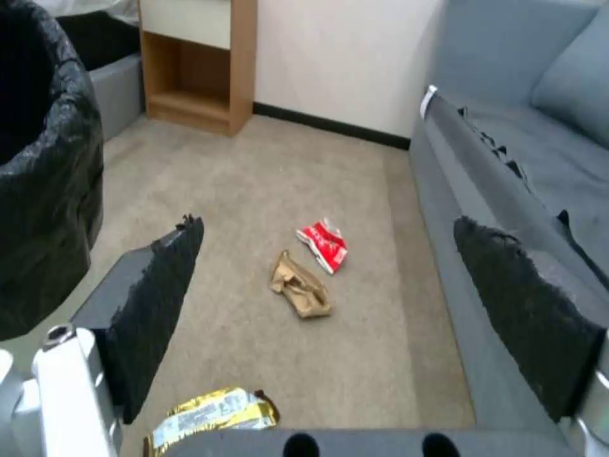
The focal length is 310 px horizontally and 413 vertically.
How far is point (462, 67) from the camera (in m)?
1.270
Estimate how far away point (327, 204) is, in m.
1.090
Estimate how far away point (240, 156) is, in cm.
125.1
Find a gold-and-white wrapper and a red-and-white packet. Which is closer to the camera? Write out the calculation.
Gold-and-white wrapper: pixel (212, 412), depth ≈ 50.6 cm
Red-and-white packet: pixel (323, 244), depth ≈ 87.1 cm
Comparison: 50.6 < 87.1
Closer to the camera: gold-and-white wrapper
